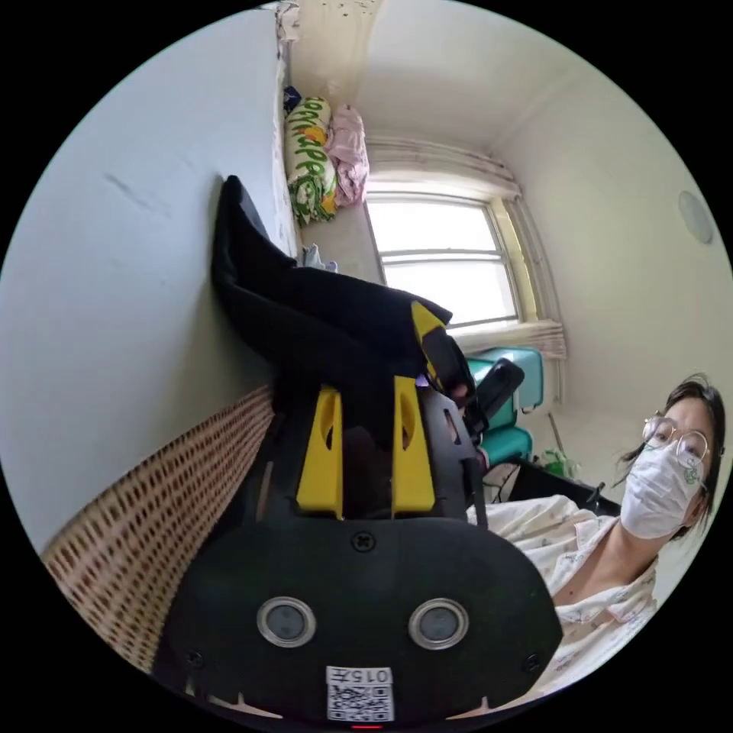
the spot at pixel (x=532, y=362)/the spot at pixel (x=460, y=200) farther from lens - the spot at pixel (x=460, y=200)
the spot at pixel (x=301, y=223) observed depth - 135 centimetres
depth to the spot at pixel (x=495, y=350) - 162 centimetres
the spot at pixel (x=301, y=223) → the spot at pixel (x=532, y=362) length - 193 centimetres
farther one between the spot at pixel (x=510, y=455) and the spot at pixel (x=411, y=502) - the spot at pixel (x=510, y=455)
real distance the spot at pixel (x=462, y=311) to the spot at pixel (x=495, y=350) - 62 centimetres
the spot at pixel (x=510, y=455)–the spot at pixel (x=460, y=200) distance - 268 centimetres
